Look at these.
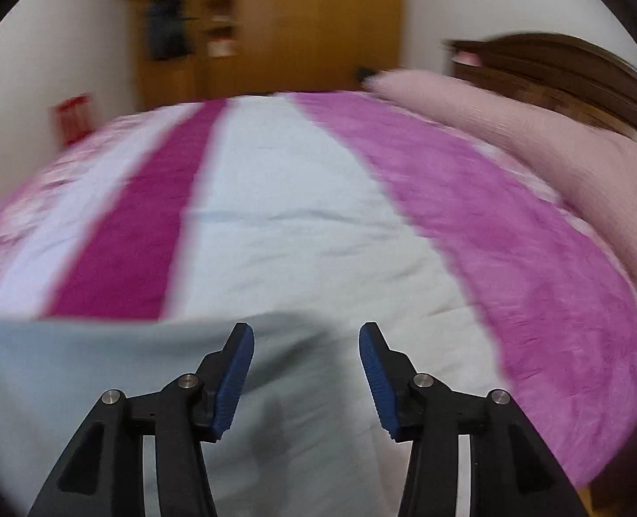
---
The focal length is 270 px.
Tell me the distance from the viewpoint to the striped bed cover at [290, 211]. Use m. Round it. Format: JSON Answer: {"answer_m": 0.33}
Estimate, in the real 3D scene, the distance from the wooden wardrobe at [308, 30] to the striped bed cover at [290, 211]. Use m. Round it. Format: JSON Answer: {"answer_m": 2.57}
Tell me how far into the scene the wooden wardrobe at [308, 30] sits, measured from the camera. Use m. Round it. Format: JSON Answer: {"answer_m": 1.87}
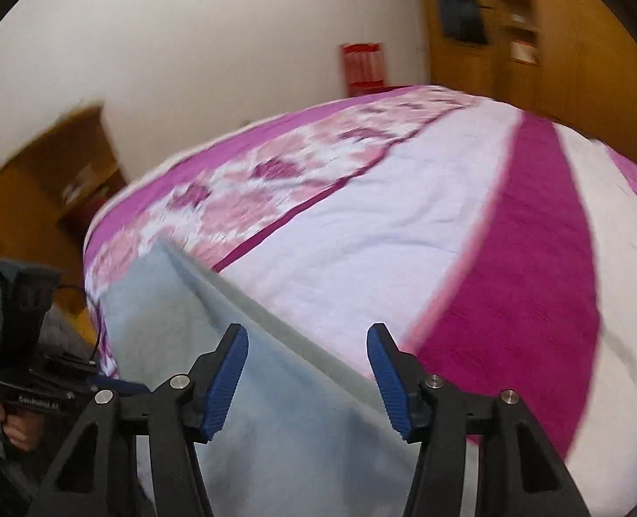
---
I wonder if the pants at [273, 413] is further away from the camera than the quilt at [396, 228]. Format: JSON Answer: {"answer": false}
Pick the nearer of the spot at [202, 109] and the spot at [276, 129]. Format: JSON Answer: {"answer": "spot at [276, 129]"}
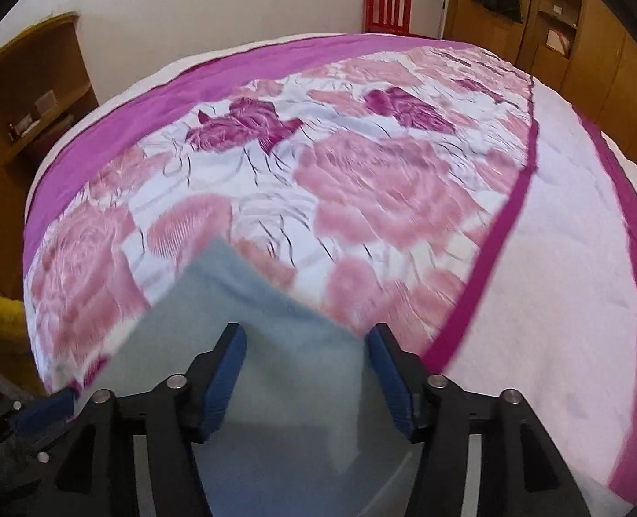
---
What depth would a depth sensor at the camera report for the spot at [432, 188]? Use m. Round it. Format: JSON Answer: {"answer_m": 0.16}
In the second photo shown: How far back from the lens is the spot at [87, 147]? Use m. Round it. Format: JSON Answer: {"answer_m": 0.89}
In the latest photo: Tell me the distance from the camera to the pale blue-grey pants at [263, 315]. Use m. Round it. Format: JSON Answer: {"answer_m": 0.11}
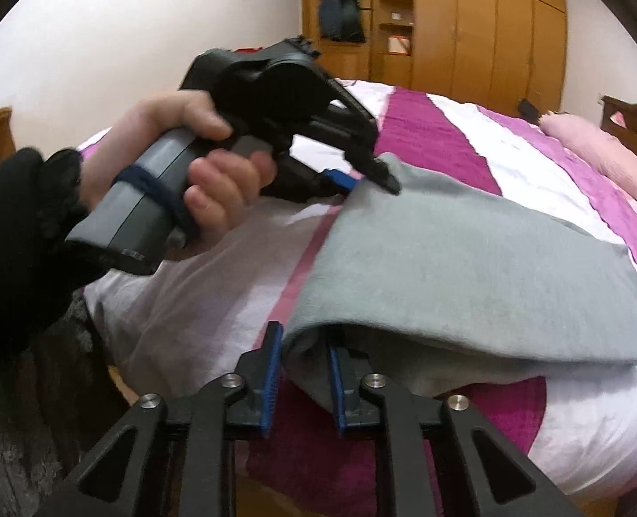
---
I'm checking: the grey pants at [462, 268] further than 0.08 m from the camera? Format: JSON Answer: {"answer": true}
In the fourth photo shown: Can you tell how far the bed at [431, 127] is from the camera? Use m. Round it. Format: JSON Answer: {"answer_m": 0.50}
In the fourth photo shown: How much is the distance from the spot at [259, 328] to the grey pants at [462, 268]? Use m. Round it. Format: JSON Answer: {"answer_m": 0.14}
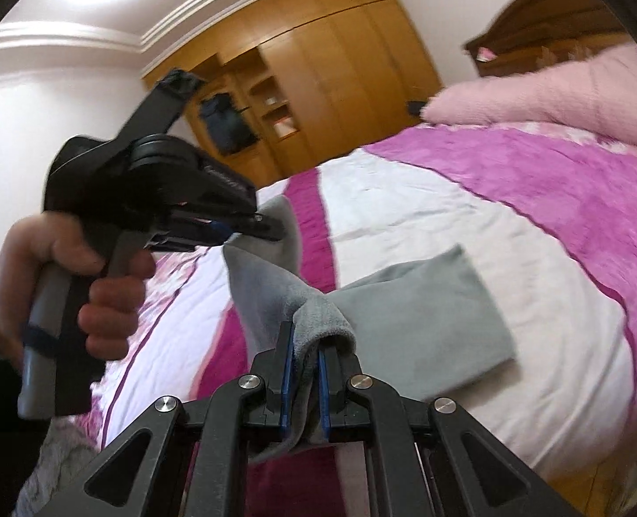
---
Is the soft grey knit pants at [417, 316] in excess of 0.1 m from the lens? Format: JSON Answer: {"answer": true}
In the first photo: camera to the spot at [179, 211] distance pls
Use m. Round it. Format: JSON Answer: {"answer_m": 0.33}
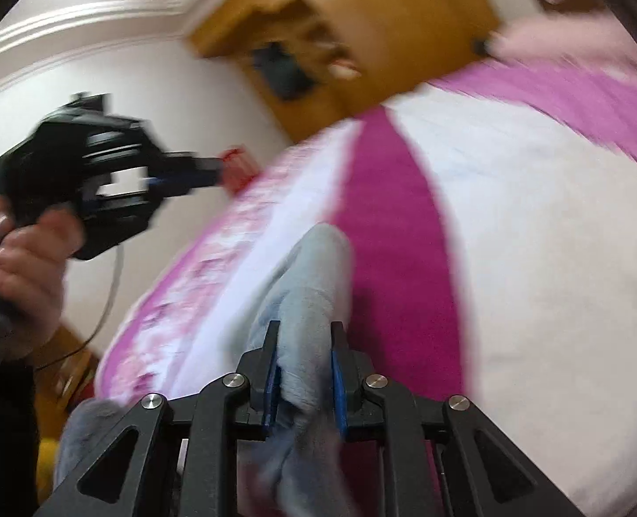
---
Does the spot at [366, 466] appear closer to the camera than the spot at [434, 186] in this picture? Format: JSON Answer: {"answer": true}
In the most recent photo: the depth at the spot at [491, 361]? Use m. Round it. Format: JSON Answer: {"answer_m": 0.14}
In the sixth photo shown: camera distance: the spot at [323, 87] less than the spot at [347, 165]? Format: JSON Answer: {"answer": false}
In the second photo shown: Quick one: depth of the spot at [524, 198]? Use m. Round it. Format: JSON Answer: {"answer_m": 0.31}
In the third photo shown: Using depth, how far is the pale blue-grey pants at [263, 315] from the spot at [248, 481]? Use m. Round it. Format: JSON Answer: {"answer_m": 0.07}
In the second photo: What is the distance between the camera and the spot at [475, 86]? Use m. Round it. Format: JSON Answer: {"answer_m": 2.18}
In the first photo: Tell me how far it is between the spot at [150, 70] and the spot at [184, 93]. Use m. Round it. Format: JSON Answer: {"answer_m": 0.59}
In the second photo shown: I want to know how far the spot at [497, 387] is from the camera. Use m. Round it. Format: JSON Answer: {"answer_m": 0.15}
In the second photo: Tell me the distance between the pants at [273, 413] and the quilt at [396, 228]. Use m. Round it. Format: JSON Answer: {"answer_m": 0.22}
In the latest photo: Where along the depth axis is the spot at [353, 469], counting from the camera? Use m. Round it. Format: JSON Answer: {"answer_m": 0.13}
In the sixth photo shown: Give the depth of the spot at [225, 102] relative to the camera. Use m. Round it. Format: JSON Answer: {"answer_m": 2.63}
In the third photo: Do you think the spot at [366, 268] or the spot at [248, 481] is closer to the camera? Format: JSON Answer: {"answer": "spot at [248, 481]"}
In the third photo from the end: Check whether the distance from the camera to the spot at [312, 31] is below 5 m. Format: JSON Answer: {"answer": true}
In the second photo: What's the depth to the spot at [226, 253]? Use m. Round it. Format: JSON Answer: {"answer_m": 0.30}
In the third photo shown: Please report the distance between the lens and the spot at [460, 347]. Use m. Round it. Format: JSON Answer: {"answer_m": 0.11}
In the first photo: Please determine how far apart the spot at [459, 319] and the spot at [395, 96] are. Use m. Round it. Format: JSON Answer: {"answer_m": 1.20}
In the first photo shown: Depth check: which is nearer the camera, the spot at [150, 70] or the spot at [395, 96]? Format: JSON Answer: {"answer": "spot at [395, 96]"}
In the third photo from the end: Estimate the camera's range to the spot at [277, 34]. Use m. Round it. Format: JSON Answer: {"answer_m": 2.21}
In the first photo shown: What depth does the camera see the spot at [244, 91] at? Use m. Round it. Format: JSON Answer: {"answer_m": 2.23}
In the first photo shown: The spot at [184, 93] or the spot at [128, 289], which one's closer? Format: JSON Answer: {"answer": "spot at [128, 289]"}
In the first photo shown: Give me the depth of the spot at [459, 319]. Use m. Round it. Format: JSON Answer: {"answer_m": 0.21}
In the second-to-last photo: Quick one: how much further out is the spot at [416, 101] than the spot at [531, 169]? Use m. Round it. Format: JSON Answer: {"answer_m": 1.96}
